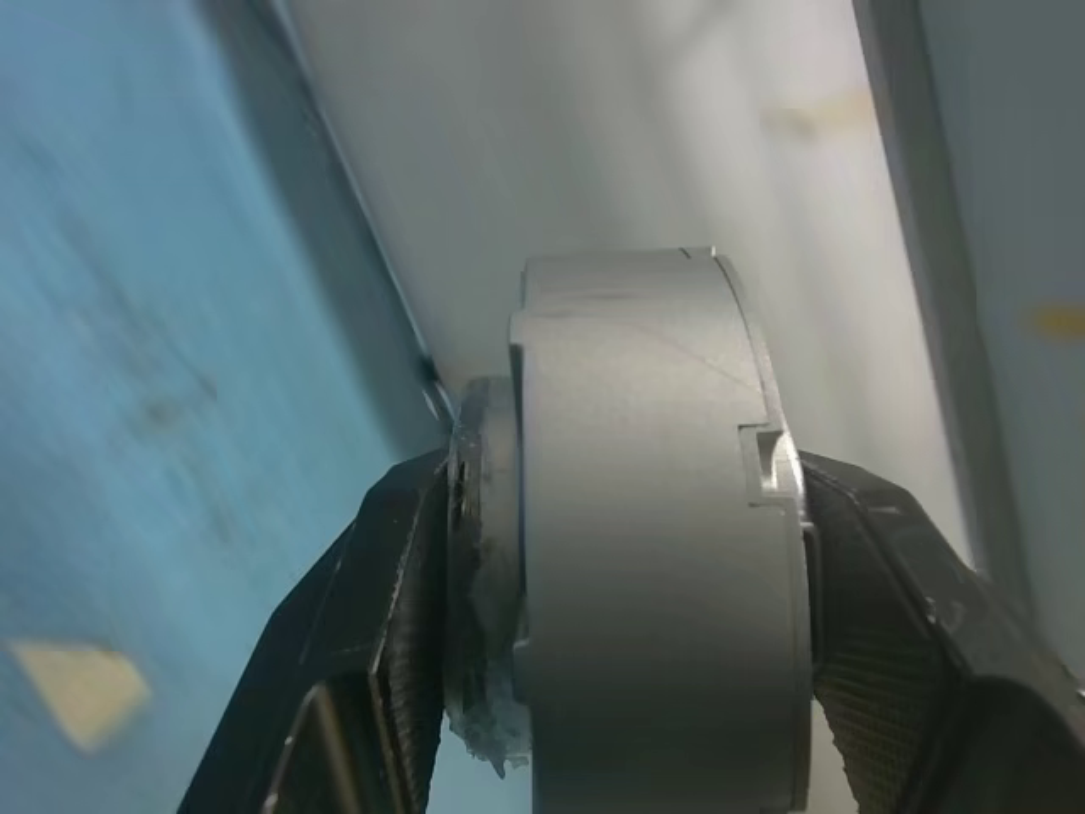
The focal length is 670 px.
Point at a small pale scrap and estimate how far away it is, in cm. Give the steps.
Pixel: (92, 691)
Opposite edges: (44, 702), (118, 653)
Apparent size = √((118 - 44)² + (702 - 653)²) = 89 px
True size ≈ 2.0 cm
Distance from the camera = focal length × true size / apparent size = 670 × 2.0 / 89 = 15.1 cm
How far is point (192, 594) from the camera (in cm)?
19.7
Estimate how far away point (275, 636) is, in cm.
6.5
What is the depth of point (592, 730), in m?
0.070
